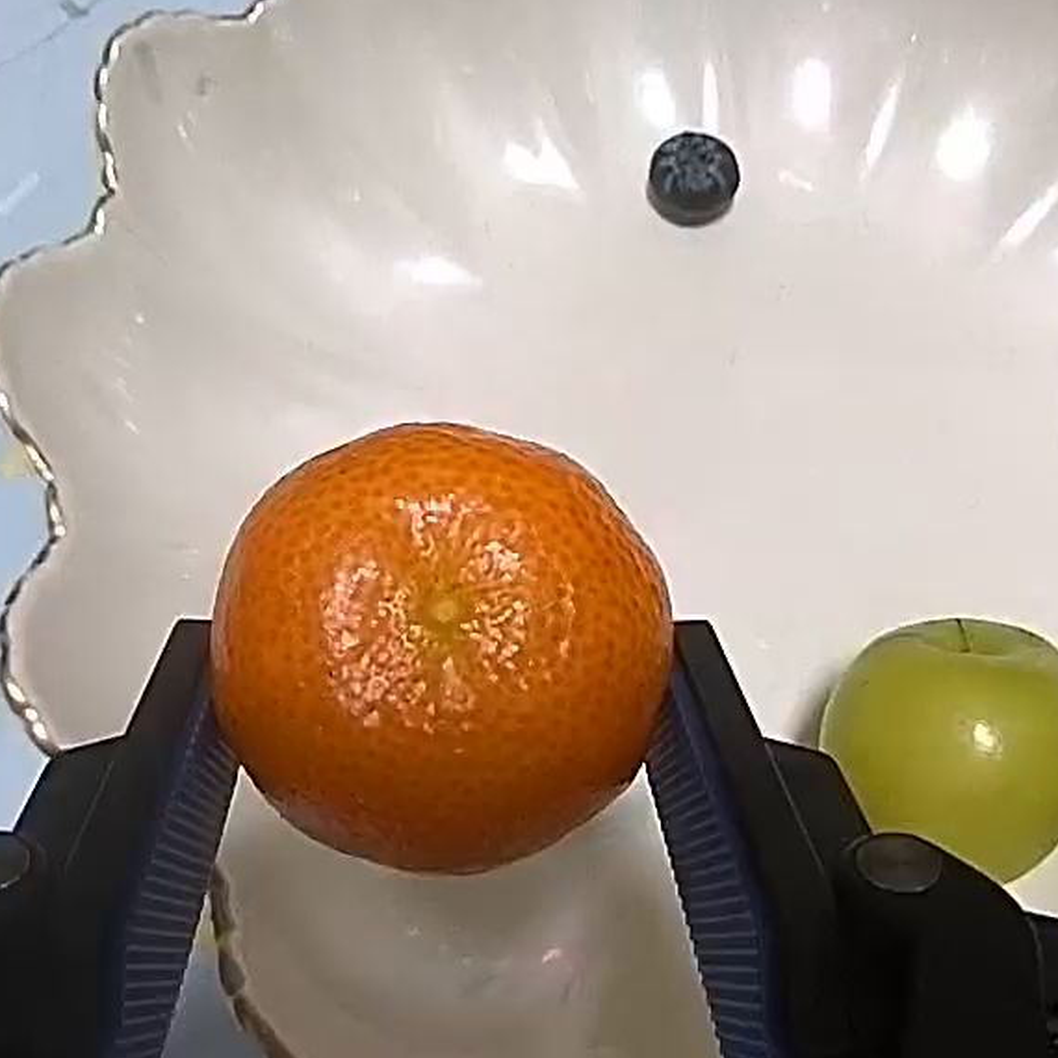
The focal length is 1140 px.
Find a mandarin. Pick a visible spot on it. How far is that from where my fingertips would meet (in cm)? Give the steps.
Where the fingertips would meet: at (437, 657), depth ≈ 13.1 cm
Mandarin: at (437, 676), depth ≈ 9.3 cm
Ahead = object depth − fingertip depth = 9.3 − 13.1 = -3.8 cm
Right of the fingertips ≈ 0.0 cm
Down from the fingertips ≈ -0.8 cm
Distance = √(ahead² + right² + down²) = √((-3.8)² + 0.0² + (-0.8)²) = 3.9 cm
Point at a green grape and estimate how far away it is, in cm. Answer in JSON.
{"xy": [964, 726], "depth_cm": 15.6}
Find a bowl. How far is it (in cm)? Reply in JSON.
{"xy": [1034, 333], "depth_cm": 24.5}
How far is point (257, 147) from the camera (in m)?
0.232
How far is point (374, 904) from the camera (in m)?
0.162
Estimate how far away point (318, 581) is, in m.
0.098
